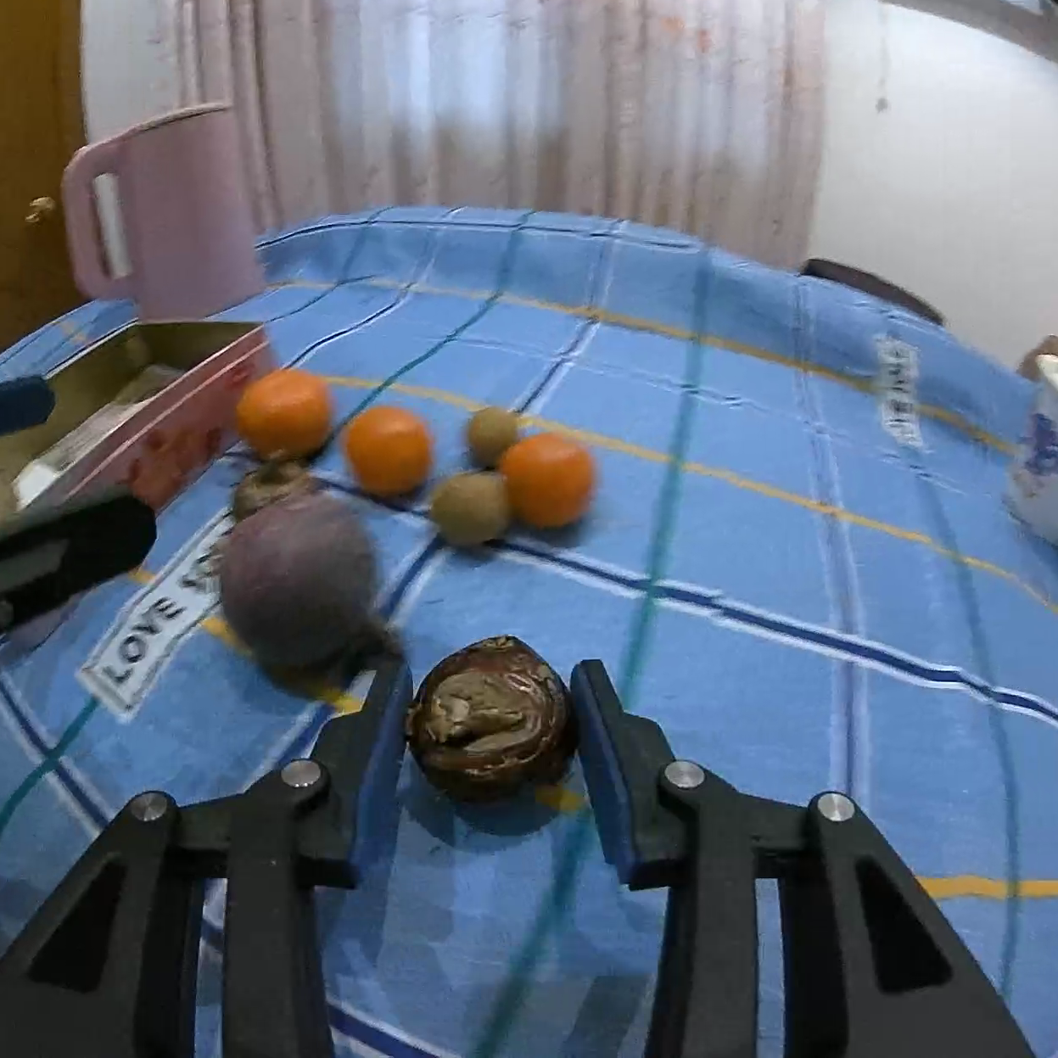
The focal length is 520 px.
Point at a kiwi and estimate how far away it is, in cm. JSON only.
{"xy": [469, 508], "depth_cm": 17.8}
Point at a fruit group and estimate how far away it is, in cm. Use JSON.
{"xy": [549, 470], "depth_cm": 18.0}
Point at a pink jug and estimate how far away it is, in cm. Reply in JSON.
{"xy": [176, 167], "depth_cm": 31.2}
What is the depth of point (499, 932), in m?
0.094
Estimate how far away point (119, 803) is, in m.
0.111
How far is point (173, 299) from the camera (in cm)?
39.2
